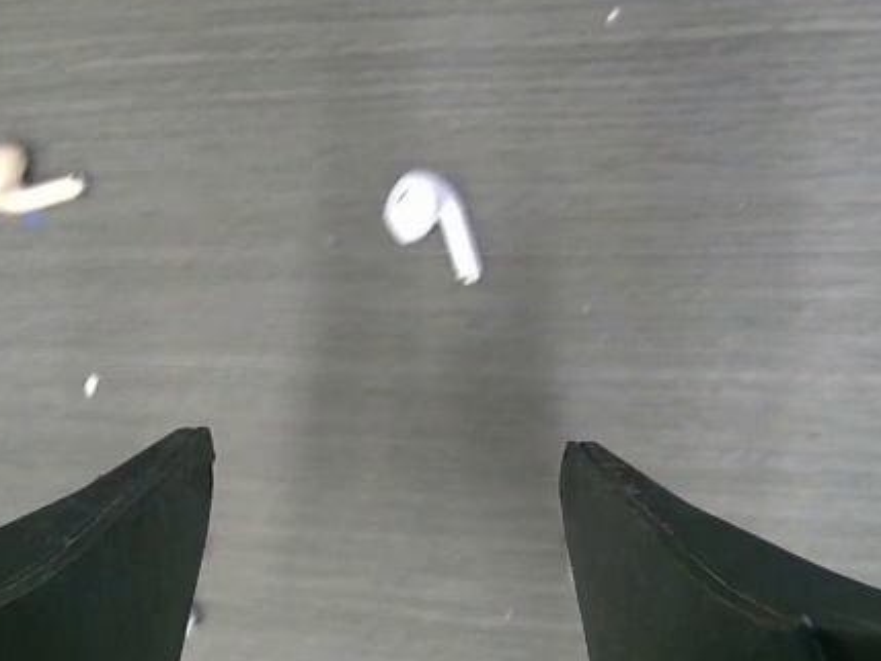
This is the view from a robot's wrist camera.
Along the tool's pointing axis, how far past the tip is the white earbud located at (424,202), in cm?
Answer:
8.3cm
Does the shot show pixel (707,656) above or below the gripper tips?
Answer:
below
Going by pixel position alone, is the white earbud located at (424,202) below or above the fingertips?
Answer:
above
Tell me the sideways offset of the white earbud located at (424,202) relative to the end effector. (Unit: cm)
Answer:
0.9cm right
